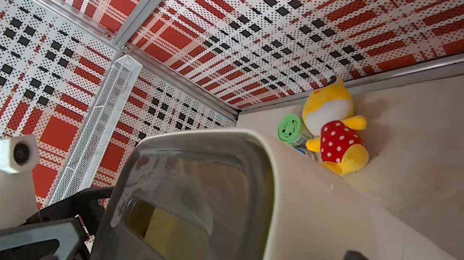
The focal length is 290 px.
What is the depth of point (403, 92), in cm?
54.5
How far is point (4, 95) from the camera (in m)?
0.697
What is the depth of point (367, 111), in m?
0.590
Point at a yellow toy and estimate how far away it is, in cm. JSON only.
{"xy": [330, 119], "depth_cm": 57.5}
